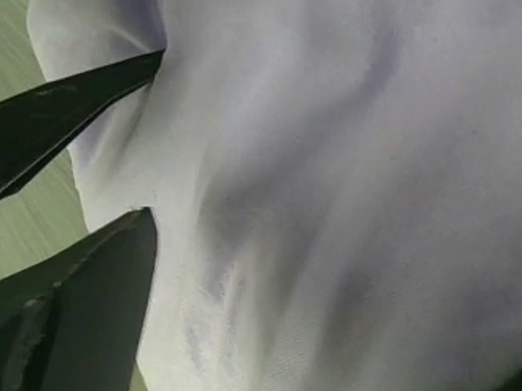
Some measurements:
Input: I need the approach-axis distance from the fingertips to the cloth near (419, 5). (in cm)
Output: 1.3
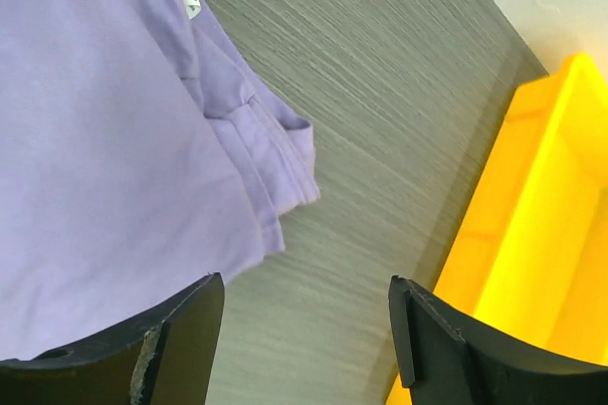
Input: I need the approach-axis distance from the fingertips to the yellow tray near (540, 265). (in cm)
Output: 18.5
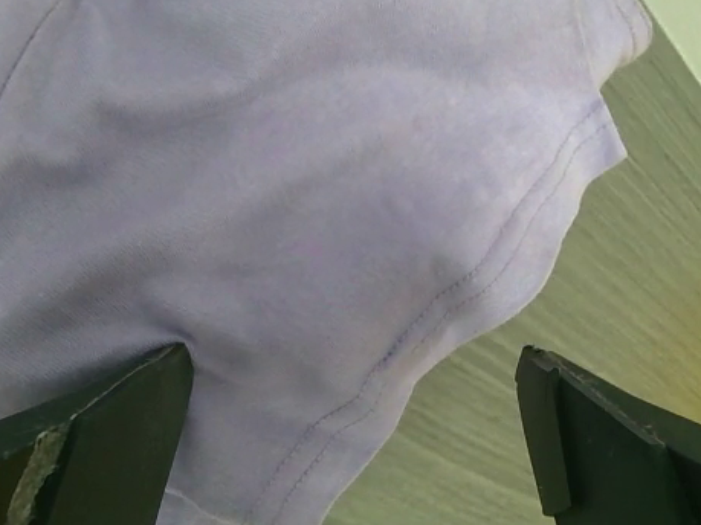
Input: I need the approach-axis distance from the fingertips to the cloth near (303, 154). (in cm)
Output: 4.0
